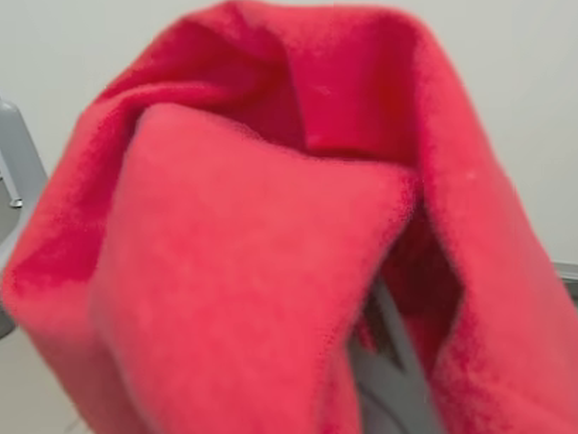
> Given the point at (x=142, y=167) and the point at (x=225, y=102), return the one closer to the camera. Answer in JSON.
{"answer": "point at (x=142, y=167)"}
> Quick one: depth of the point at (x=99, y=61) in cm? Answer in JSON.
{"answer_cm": 80.1}
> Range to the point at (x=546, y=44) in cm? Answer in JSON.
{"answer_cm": 60.9}
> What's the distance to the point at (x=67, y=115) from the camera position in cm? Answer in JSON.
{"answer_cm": 86.8}
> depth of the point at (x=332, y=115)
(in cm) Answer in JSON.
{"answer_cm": 9.9}
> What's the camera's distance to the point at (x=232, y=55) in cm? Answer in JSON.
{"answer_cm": 10.7}
